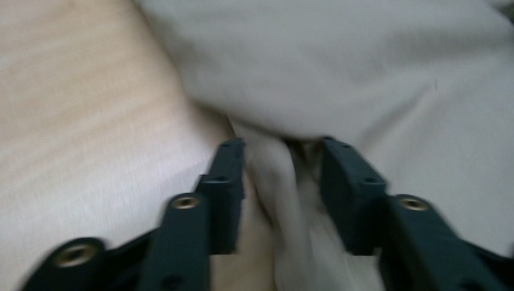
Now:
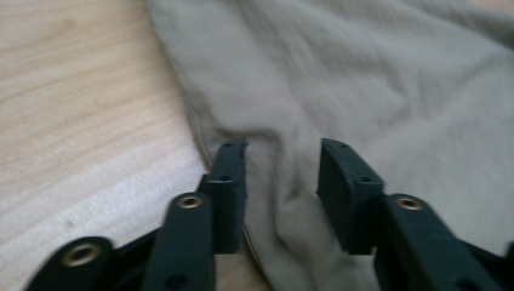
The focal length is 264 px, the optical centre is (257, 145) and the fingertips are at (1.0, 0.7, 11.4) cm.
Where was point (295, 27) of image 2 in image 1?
out of view
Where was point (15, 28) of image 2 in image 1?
[27, 4]
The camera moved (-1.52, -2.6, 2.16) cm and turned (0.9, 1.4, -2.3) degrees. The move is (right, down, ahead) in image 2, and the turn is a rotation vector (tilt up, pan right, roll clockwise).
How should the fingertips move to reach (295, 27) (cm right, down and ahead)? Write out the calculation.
Same point in image 1: out of view, so can't triangulate
Depth by eye: about 15.5 cm
Right of the camera = (x - centre x) * depth / focal length = (295 - 257) * 15.5 / 264 = 2.2 cm
Down from the camera = (y - centre y) * depth / focal length = (27 - 145) * 15.5 / 264 = -6.9 cm
From the fingertips = (right, down, depth) - fingertips = (2.2, -6.9, 15.5) - (1.0, 0.7, 11.4) = (1.2, -7.6, 4.1) cm
Would closing now pinch that exact spot? no
